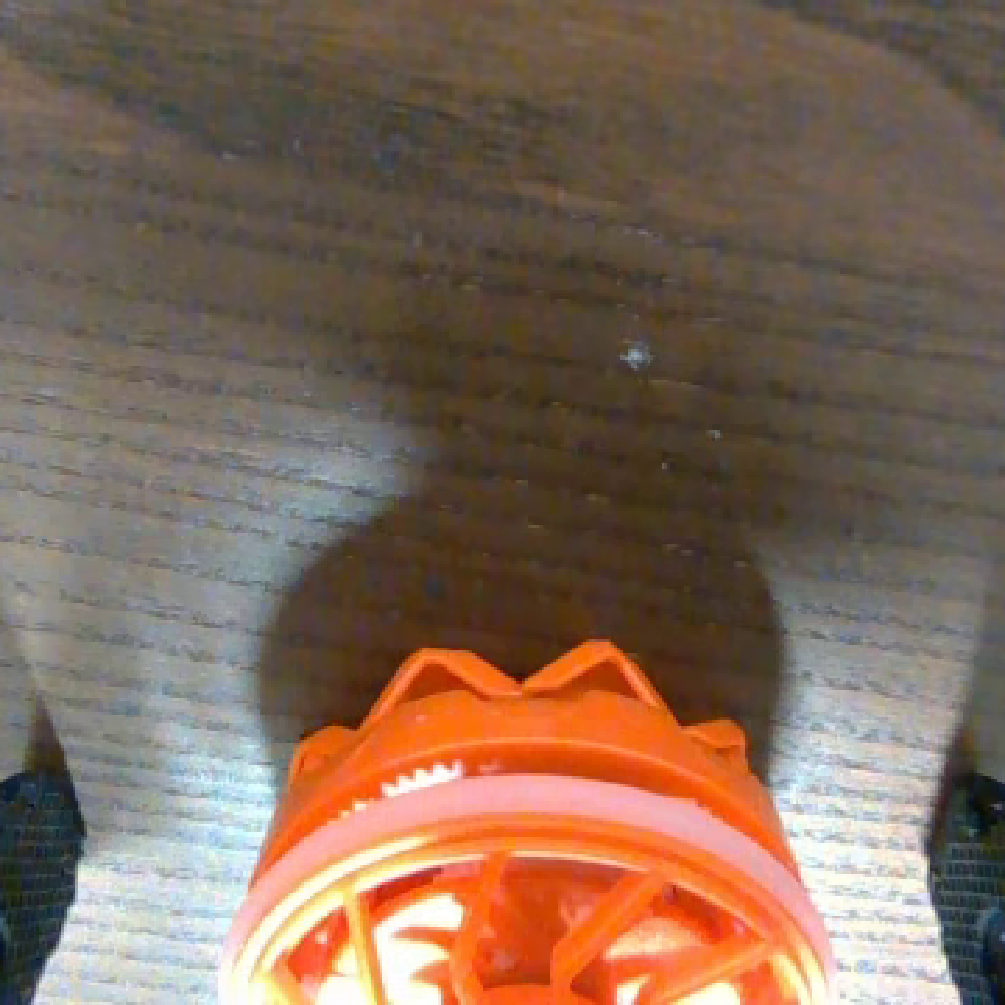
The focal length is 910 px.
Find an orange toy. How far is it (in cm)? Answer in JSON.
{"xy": [529, 855], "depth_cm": 6.9}
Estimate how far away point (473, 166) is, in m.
0.070
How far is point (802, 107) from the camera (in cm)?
6.8
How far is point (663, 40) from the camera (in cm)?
6.6
